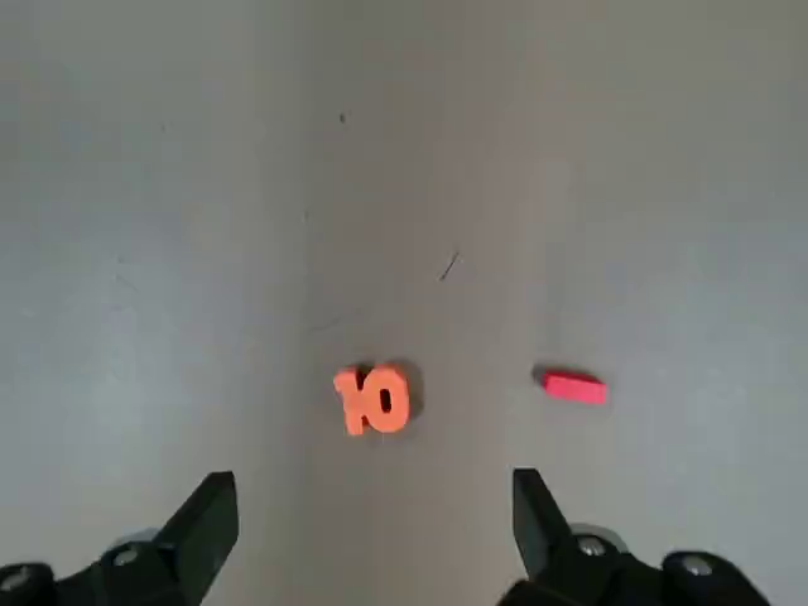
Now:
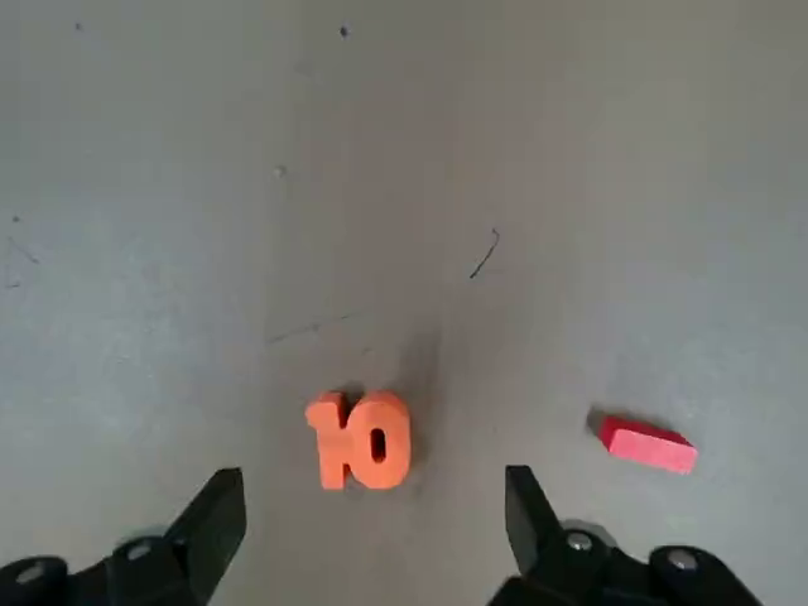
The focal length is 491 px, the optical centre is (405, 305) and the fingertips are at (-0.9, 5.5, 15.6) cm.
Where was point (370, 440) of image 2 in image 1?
[380, 398]
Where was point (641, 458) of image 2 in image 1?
[568, 395]
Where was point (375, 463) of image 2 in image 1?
[384, 413]
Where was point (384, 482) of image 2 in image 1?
[391, 426]
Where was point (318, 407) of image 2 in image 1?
[342, 377]
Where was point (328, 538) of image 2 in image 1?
[354, 472]
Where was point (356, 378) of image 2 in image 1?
[367, 355]
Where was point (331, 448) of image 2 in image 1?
[352, 405]
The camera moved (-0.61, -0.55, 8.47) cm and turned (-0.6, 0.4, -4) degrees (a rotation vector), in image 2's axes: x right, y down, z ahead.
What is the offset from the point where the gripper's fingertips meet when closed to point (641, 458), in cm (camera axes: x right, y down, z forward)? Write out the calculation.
In image 1: (568, 395)
Lens distortion: small
With the camera's turn undone = (568, 395) rotated by (0.6, -0.4, 4) degrees = (557, 400)
Shift in x = 557 - 641 = -84 px
Pixels from centre = 557 - 405 = 152 px
Depth = (focal length * move right - pixels from centre * move ahead) / shift = (491 * (-0.61) - 152 * 8.47) / (-84) = (-299.51 - 1287.44) / (-84) = -1586.95 / (-84) = 18.9 cm
Right of the camera: about 9.2 cm
Down from the camera: about 6.0 cm
Offset = (right, down, depth) - fingertips = (9.2, 6.0, 18.9) - (-0.9, 5.5, 15.6) = (10.1, 0.5, 3.3) cm
Between the fingers? no
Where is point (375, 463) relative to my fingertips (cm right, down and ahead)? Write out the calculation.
In image 1: (384, 413)
Lens distortion: small
With the camera's turn undone = (384, 413) rotated by (0.6, -0.4, 4) degrees = (373, 406)
Shift in y = 406 - 463 = -57 px
Pixels from centre = 406 - 305 = 101 px
Depth = (focal length * move down - pixels from centre * move ahead) / shift = (491 * (-0.55) - 101 * 8.47) / (-57) = (-270.05 - 855.47) / (-57) = -1125.52 / (-57) = 19.7 cm
Right of the camera = (x - centre x) * depth / focal length = (375 - 405) * 19.7 / 491 = -1.2 cm
Down from the camera = (y - centre y) * depth / focal length = (463 - 305) * 19.7 / 491 = 6.3 cm
Offset = (right, down, depth) - fingertips = (-1.2, 6.3, 19.7) - (-0.9, 5.5, 15.6) = (-0.3, 0.8, 4.1) cm
Between the fingers? no
